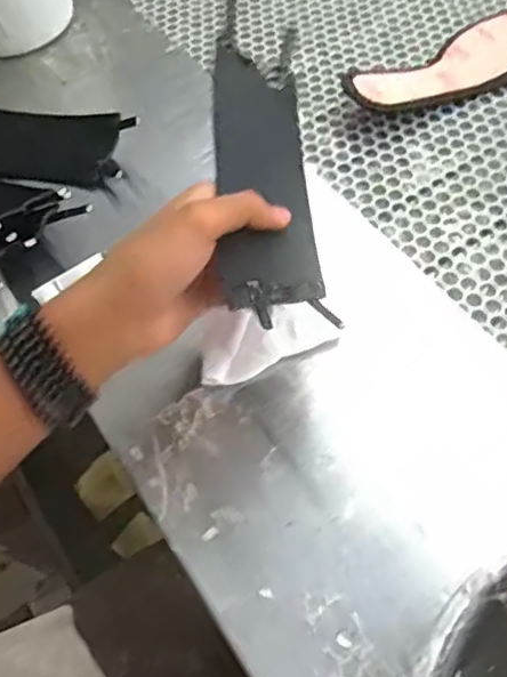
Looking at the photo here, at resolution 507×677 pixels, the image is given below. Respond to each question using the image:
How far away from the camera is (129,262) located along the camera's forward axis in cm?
36.8

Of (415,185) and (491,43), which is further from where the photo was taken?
(491,43)

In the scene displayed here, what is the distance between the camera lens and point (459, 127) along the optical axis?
589mm

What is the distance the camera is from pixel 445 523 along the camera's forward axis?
1.275 feet

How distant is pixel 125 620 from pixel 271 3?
0.627 metres

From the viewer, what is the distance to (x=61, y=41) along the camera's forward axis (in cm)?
68.1

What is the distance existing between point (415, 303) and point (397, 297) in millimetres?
14

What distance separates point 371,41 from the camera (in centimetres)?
67.0

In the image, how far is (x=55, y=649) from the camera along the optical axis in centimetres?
50.3

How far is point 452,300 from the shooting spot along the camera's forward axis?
495mm

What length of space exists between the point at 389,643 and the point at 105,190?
1.321 feet

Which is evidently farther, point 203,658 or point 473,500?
point 203,658

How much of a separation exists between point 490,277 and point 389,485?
0.638 ft

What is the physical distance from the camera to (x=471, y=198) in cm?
54.4

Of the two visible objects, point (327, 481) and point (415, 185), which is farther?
point (415, 185)

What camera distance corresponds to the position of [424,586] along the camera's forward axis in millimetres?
370

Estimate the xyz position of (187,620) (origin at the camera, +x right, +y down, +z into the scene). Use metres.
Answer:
(-0.046, 0.203, 0.508)

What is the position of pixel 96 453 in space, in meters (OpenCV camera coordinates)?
(-0.271, 0.199, 1.229)

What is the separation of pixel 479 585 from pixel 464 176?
36.1 centimetres

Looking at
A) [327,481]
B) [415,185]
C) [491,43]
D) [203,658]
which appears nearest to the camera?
[327,481]

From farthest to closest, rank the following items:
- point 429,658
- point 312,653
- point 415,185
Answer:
1. point 415,185
2. point 312,653
3. point 429,658

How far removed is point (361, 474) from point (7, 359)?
21.1 centimetres

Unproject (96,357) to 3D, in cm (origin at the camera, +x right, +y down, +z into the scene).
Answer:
(-8.5, 1.0, 38.1)
